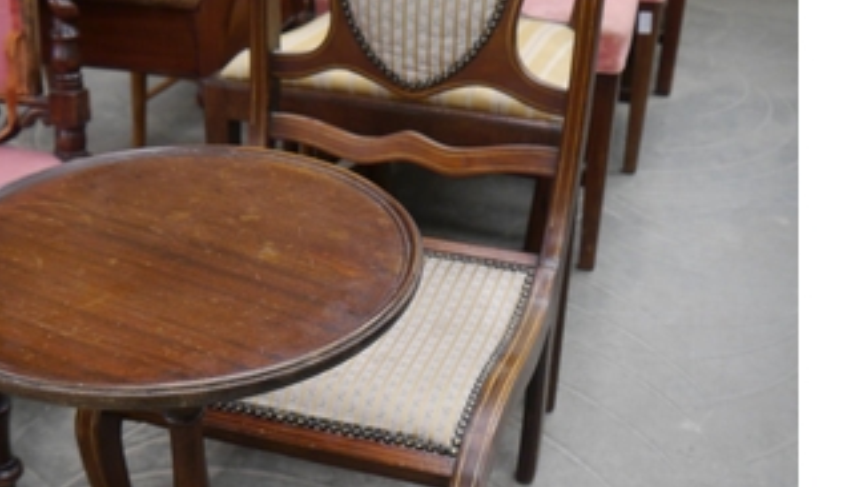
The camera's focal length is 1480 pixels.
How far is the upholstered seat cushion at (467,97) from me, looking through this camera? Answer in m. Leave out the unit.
1.957
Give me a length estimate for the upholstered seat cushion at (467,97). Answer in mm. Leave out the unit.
493
